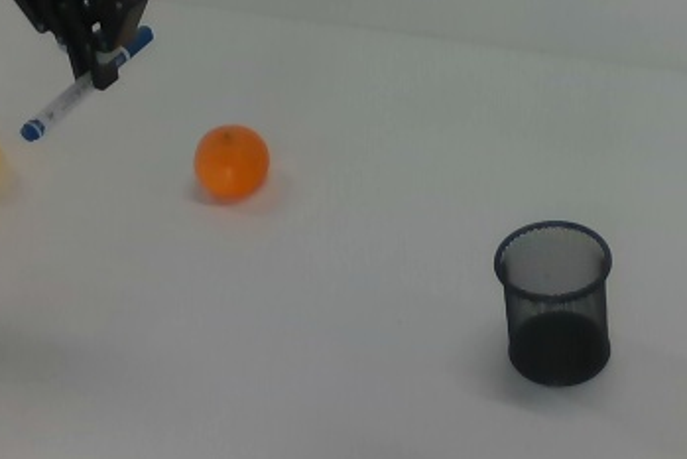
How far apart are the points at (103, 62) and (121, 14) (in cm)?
6.6
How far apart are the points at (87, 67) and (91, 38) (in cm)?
5.2
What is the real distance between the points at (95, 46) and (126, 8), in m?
0.059
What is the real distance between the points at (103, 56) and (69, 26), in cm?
3.8
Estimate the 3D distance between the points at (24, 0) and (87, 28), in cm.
6.5
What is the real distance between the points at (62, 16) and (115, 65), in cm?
5.5
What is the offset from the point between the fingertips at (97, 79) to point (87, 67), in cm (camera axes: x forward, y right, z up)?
-0.1, -0.8, 0.9
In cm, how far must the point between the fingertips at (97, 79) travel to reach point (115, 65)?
2.8
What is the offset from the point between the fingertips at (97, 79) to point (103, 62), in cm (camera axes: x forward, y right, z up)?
-2.8, 1.1, 1.3
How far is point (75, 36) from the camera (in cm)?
93.0
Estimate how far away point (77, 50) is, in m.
0.934
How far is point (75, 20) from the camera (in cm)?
89.3
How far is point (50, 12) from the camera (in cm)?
90.4
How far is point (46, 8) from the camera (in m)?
0.903
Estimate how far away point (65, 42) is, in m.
0.924
